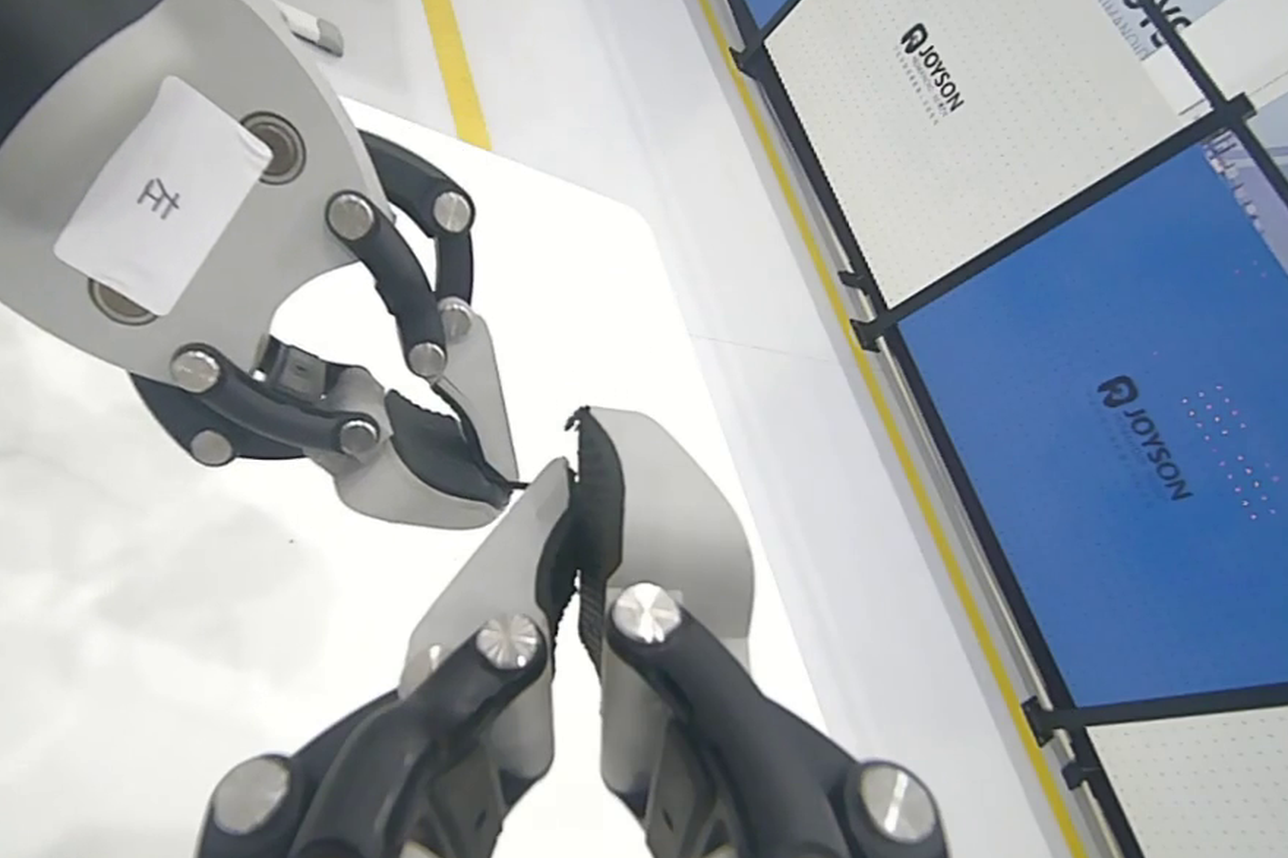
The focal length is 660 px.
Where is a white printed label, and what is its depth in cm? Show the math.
Position in the image: (173, 188)
Edges: (107, 284), (223, 112)
Span in the image = √((223 − 107)² + (284 − 112)²) = 207 px
Actual span ≈ 4.0 cm
Depth = focal length × actual span / span in the image = 660 × 4.0 / 207 = 12.8 cm
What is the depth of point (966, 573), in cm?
190.7
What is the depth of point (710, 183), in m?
1.99
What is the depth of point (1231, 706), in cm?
146.4
